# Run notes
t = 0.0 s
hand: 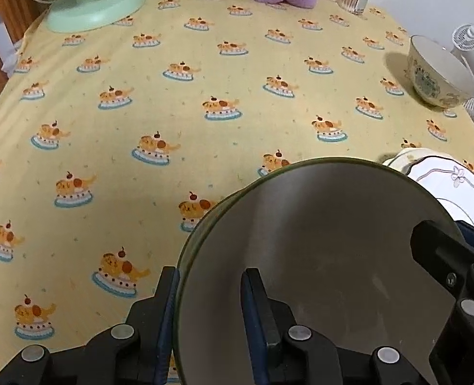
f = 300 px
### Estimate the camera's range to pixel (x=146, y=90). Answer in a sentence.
Pixel (x=146, y=90) sits 30.2cm from the camera.

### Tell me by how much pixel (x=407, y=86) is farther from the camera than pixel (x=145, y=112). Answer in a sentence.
The depth of pixel (x=407, y=86) exceeds that of pixel (x=145, y=112) by 9.5cm.

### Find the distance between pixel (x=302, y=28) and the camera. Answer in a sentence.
The image puts pixel (x=302, y=28) at a depth of 41.5cm.

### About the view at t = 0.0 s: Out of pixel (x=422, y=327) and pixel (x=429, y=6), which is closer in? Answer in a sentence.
When pixel (x=422, y=327) and pixel (x=429, y=6) are compared by distance to the camera, the closer is pixel (x=422, y=327).

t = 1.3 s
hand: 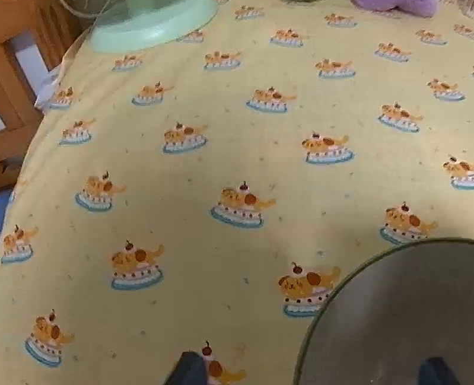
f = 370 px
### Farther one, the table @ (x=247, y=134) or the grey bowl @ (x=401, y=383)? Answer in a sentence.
Of the table @ (x=247, y=134) and the grey bowl @ (x=401, y=383), the more distant from the viewpoint is the table.

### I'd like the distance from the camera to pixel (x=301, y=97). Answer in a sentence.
Pixel (x=301, y=97) sits 32.2cm from the camera.

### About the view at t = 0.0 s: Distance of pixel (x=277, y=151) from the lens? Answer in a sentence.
Pixel (x=277, y=151) has a depth from the camera of 28.2cm.

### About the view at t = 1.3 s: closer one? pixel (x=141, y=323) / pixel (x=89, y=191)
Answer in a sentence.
Of the two, pixel (x=141, y=323) and pixel (x=89, y=191), the one nearest the camera is pixel (x=141, y=323).

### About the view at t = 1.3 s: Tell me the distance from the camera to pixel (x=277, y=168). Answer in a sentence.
In camera coordinates, pixel (x=277, y=168) has a depth of 27.3cm.

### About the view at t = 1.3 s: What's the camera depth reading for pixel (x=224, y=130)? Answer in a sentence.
Pixel (x=224, y=130) has a depth from the camera of 30.3cm.

